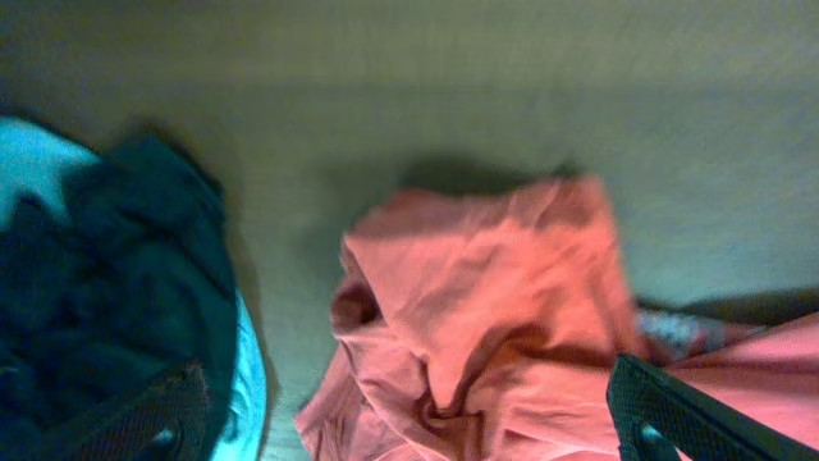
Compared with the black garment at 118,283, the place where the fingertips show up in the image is lower.
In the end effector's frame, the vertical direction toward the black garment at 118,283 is down.
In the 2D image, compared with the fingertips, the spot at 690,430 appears lower.
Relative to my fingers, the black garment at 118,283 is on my left.
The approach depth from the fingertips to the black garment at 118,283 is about 162 mm.
